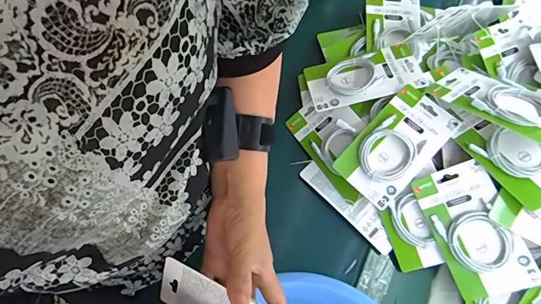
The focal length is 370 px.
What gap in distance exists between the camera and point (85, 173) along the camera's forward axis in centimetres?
19.4

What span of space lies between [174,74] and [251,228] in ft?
0.691

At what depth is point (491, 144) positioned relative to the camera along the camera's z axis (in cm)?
56.9

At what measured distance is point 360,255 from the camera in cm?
60.8

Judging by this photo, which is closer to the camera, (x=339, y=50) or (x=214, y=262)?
(x=214, y=262)

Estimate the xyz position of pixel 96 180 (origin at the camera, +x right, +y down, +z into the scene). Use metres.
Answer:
(-0.097, 0.016, 0.200)

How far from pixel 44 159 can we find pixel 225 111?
0.616 ft

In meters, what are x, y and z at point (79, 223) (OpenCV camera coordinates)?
(-0.109, 0.041, 0.206)

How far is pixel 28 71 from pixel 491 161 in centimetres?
58.7

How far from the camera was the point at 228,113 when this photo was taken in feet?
1.151

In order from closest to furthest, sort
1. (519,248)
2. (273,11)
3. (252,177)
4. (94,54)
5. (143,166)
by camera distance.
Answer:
1. (94,54)
2. (143,166)
3. (273,11)
4. (252,177)
5. (519,248)

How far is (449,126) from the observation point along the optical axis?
1.974 ft

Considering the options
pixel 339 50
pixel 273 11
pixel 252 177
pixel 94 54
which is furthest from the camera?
pixel 339 50

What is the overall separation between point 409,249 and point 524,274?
0.145 meters

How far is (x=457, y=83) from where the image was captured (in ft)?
2.041

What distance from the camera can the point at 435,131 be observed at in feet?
1.978

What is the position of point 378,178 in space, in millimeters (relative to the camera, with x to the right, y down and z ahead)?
(161, 39, 583)

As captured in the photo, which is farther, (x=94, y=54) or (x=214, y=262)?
(x=214, y=262)

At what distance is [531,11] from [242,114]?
72.3cm

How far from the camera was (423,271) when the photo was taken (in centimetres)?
61.7

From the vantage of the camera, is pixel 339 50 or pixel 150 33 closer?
pixel 150 33

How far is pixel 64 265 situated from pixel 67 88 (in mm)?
160

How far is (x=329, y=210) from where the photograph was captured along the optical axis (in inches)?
24.88
